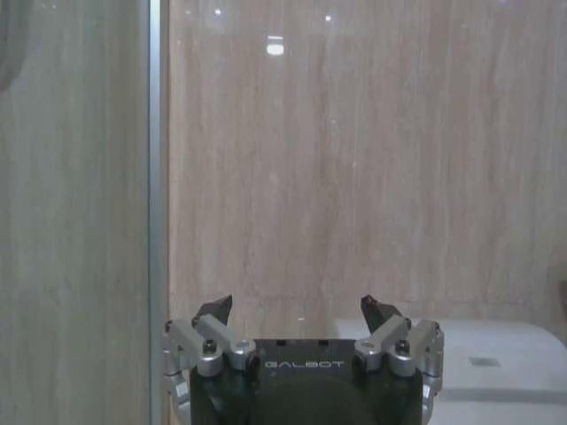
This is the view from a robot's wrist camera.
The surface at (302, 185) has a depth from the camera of 0.64 meters.
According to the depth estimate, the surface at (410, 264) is 0.62 meters from the camera.
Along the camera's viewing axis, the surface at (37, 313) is 0.61 meters out.
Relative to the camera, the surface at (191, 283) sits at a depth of 0.62 meters.
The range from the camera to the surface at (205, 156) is 0.63 meters.
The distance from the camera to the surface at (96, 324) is 0.59 meters.
